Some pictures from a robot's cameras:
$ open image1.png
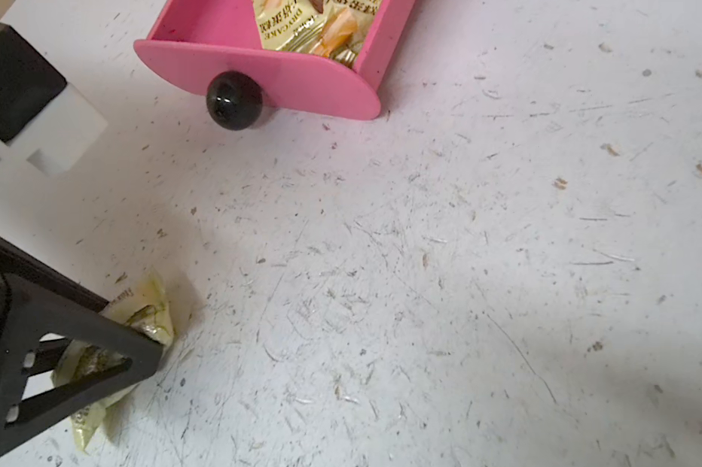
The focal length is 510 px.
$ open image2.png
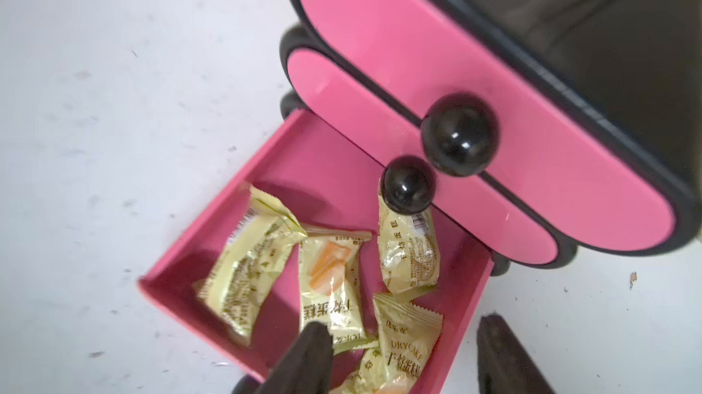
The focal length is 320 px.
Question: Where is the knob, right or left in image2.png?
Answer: right

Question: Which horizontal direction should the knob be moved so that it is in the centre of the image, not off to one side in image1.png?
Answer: right

